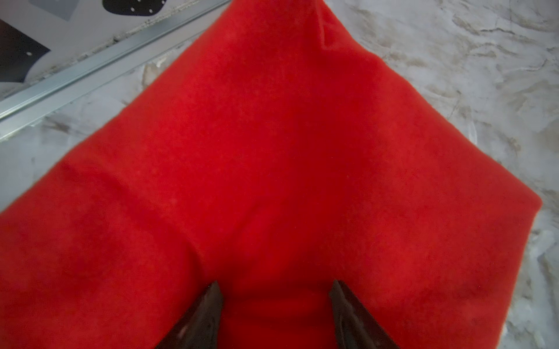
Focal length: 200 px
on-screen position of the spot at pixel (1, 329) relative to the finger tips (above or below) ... below
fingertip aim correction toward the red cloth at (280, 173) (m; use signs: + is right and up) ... +0.00, +0.05
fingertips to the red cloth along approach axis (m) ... 0.03
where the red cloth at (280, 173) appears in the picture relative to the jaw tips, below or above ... above
